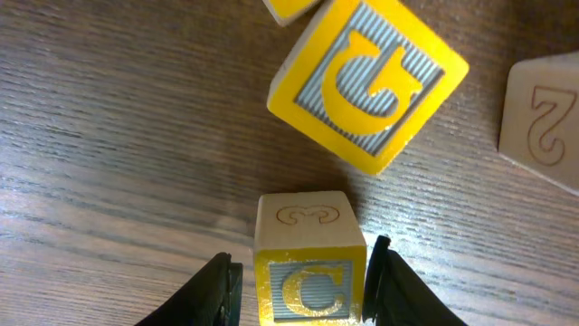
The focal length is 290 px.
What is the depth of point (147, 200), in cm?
10.3
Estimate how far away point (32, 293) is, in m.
0.117
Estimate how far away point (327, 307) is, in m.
0.081
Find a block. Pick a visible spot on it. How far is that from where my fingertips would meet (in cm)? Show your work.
Where the fingertips would meet: pixel (286, 270), depth ≈ 9.5 cm
Block: pixel (310, 244), depth ≈ 7.5 cm
Ahead = object depth - fingertip depth = 7.5 - 9.5 = -2.0 cm
Right of the fingertips ≈ 0.6 cm
Down from the fingertips ≈ -1.4 cm
Distance = √(ahead² + right² + down²) = √((-2.0)² + 0.6² + (-1.4)²) = 2.5 cm
